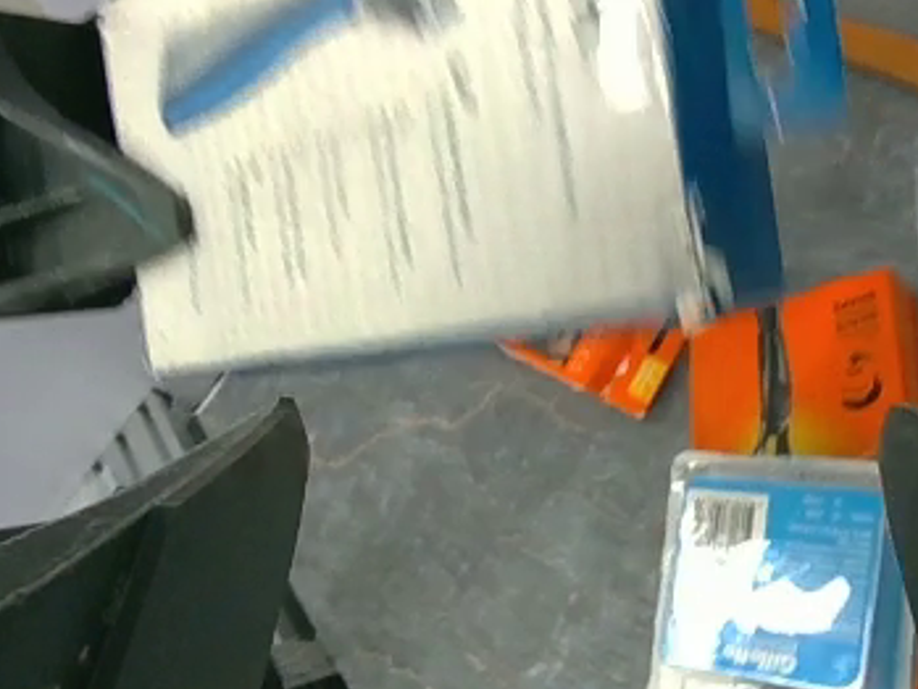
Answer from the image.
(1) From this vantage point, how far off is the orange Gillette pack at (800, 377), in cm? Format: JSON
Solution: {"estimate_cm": 43.6}
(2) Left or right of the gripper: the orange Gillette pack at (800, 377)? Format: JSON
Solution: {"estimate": "right"}
